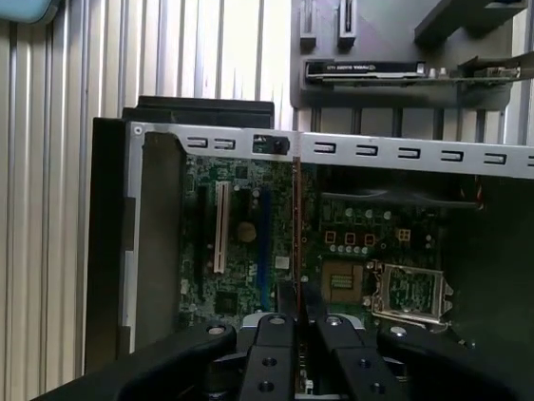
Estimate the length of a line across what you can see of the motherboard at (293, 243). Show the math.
Actual span ≈ 24.6 cm
Endpoints: (181, 241), (439, 247)
Span in pixels = √((439 − 181)² + (247 − 241)²) = 258 px
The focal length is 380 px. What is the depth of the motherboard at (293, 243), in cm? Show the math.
Distance from the camera = focal length × actual span ÷ span in pixels = 380 × 24.6 ÷ 258 = 36.2 cm
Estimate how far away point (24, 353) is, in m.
0.407
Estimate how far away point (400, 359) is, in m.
0.101
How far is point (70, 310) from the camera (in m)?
0.398
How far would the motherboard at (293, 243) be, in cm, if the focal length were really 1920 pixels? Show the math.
Distance from the camera = focal length × actual span ÷ span in pixels = 1920 × 24.6 ÷ 258 = 183.1 cm
